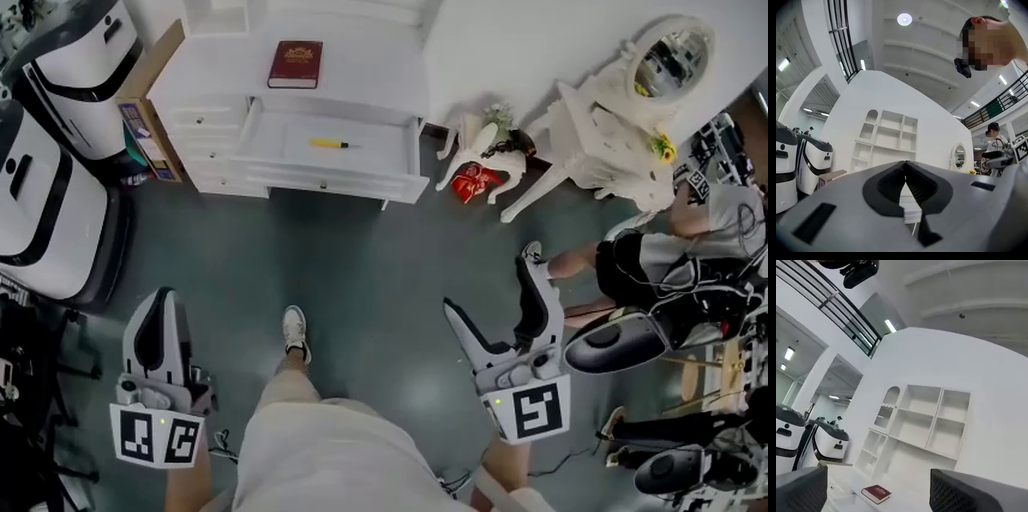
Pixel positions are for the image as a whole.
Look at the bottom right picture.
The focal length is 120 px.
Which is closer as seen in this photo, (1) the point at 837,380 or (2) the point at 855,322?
(2) the point at 855,322

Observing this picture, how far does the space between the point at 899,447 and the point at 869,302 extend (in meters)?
4.659

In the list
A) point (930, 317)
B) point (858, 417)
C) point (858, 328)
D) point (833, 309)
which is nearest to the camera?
point (858, 417)

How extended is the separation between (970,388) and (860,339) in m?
2.538

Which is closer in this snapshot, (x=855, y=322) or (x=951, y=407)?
(x=951, y=407)

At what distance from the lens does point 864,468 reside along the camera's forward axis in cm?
116.3

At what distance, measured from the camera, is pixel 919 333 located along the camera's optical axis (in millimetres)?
2488

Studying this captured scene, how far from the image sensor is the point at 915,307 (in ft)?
15.245

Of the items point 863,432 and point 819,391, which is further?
point 819,391

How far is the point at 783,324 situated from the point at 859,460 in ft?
10.690

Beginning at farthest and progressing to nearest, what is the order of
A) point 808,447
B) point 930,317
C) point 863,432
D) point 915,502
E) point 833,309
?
point 930,317, point 833,309, point 863,432, point 808,447, point 915,502

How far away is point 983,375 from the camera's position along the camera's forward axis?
1.394 metres

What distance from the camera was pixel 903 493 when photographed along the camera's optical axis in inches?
36.08

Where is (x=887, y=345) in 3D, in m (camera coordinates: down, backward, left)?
(-0.955, -2.845, 0.325)

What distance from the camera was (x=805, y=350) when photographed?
2.656m

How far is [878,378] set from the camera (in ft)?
7.490

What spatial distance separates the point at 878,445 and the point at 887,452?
323 millimetres

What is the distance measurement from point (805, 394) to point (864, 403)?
1.062m

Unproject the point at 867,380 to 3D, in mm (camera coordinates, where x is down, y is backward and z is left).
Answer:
(-139, -2449, 711)

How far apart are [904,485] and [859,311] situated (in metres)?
3.490

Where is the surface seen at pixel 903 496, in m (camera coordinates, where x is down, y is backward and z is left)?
(1.015, -0.839, -0.060)

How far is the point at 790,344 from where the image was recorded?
2.512 meters

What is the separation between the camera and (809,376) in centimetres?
170.3
